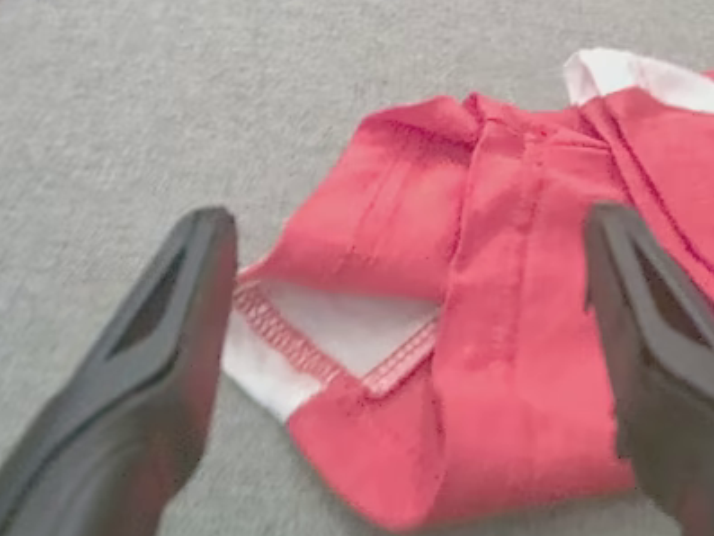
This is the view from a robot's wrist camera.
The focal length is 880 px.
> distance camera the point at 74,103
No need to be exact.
23cm
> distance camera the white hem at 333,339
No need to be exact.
19cm
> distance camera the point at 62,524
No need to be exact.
7cm
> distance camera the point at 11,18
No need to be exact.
25cm
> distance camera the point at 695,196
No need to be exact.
21cm
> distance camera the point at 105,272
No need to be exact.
19cm
